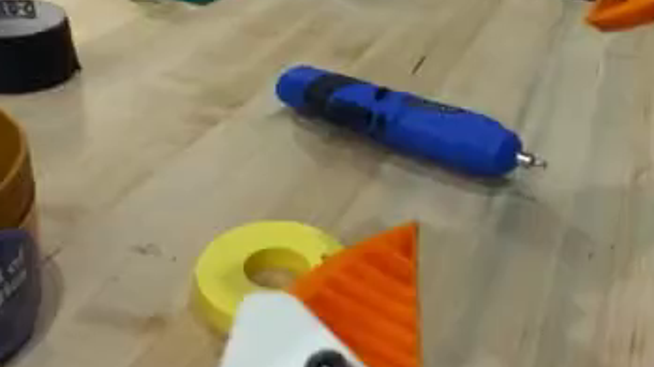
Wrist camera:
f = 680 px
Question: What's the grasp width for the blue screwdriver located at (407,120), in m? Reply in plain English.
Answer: Side to side, the width of the blue screwdriver located at (407,120) is about 0.046 m.

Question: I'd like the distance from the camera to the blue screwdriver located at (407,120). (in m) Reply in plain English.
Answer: From the lens, the blue screwdriver located at (407,120) is about 0.517 m away.

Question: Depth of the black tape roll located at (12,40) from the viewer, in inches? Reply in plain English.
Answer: The black tape roll located at (12,40) appears at a camera distance of 20.6 in.

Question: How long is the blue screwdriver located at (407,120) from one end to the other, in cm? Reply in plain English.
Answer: The overall length of the blue screwdriver located at (407,120) works out to 22.1 cm.

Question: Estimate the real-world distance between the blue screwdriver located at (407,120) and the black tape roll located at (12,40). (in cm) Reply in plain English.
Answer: The vector from the blue screwdriver located at (407,120) to the black tape roll located at (12,40) has a length of 31.0 cm.

